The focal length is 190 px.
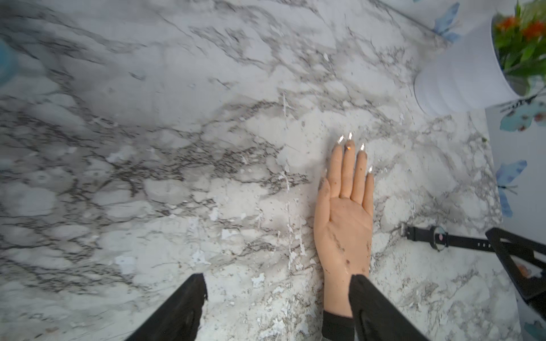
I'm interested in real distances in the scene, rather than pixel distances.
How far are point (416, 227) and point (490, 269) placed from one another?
28.5 centimetres

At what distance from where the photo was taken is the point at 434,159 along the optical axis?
1.239 ft

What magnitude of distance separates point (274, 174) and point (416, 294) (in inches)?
12.12

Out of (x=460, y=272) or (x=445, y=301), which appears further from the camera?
(x=460, y=272)

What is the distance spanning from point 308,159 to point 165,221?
0.18 meters

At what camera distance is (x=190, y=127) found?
201 millimetres

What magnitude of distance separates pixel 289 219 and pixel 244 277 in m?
0.08

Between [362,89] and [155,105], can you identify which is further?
[362,89]

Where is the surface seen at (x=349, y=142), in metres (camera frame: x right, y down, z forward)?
(0.100, -0.039, 0.257)

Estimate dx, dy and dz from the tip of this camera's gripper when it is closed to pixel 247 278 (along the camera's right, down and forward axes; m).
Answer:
(-0.030, 0.056, 0.112)

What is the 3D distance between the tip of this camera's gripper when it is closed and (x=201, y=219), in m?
0.13

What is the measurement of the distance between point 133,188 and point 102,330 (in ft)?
0.36

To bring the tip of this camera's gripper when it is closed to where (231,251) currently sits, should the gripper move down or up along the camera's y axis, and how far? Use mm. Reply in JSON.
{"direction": "down", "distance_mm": 27}

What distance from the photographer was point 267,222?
224mm

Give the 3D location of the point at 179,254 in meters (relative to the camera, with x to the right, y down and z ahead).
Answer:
(-0.092, 0.073, 0.185)

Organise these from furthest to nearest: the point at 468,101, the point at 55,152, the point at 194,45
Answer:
the point at 468,101
the point at 194,45
the point at 55,152

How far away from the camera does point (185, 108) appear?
7.94 inches

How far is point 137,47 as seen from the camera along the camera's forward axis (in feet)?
0.62

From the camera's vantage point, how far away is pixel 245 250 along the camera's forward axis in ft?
0.69

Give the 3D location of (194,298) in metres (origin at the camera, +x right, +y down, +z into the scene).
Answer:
(-0.035, 0.051, 0.083)

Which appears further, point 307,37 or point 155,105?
point 307,37

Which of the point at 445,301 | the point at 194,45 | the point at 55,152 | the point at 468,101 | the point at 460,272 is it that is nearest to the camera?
the point at 55,152

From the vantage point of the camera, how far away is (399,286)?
29.9 cm

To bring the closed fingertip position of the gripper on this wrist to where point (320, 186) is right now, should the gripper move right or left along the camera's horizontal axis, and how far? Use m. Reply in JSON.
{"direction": "right", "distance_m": 0.056}

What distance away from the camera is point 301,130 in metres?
0.26

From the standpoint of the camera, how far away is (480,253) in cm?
41.1
